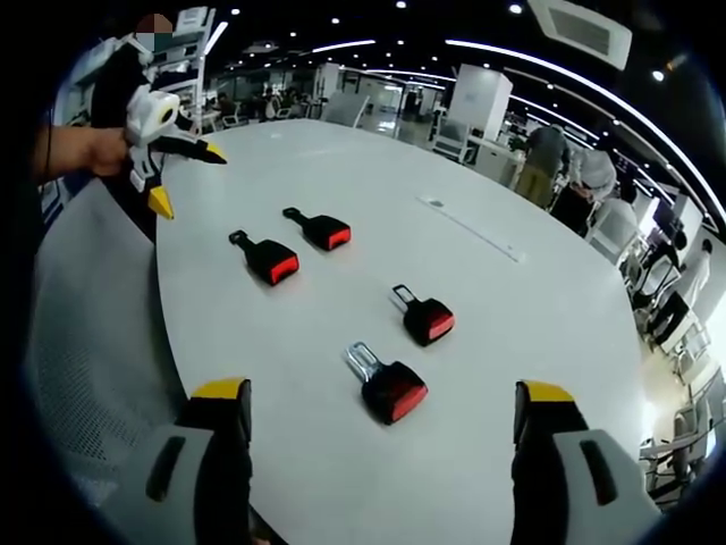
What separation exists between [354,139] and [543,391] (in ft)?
4.145

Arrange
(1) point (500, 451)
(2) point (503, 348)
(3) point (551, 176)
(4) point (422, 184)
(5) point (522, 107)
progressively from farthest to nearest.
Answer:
1. (5) point (522, 107)
2. (3) point (551, 176)
3. (4) point (422, 184)
4. (2) point (503, 348)
5. (1) point (500, 451)

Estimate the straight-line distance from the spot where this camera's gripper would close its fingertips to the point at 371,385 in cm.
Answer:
8.6

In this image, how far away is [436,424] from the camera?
7.87 inches

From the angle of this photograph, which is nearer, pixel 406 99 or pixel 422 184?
pixel 422 184

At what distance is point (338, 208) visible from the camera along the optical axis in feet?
1.556

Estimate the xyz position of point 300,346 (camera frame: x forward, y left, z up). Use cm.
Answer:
(24.2, 7.7, -7.4)

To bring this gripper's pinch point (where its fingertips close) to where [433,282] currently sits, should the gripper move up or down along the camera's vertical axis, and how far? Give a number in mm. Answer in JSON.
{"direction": "up", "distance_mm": 55}

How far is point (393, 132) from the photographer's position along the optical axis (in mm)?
4642

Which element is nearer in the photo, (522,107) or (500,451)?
(500,451)

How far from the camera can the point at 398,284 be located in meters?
0.338

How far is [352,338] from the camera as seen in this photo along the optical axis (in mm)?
261

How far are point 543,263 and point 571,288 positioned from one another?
0.096 m

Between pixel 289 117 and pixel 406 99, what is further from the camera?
pixel 406 99

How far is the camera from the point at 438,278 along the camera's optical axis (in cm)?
36.0

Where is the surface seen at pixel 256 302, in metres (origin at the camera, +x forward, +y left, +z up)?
(0.274, 0.143, -0.031)

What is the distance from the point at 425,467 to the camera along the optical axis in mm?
166

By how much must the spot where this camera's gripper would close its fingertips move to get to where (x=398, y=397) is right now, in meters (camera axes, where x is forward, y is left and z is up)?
(0.065, -0.019, -0.043)

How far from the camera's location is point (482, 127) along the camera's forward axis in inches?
147.93

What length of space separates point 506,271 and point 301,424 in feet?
1.391

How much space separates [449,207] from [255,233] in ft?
1.521

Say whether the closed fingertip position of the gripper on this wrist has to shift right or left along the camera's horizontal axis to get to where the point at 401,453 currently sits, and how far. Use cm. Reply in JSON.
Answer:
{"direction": "right", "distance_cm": 2.3}

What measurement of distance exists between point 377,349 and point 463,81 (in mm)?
5696

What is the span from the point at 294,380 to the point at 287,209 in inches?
13.05

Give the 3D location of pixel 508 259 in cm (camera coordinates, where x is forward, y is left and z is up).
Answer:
(44.8, -28.9, 3.8)

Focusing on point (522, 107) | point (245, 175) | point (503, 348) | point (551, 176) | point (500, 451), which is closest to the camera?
point (500, 451)

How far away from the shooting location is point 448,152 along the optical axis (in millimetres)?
2662
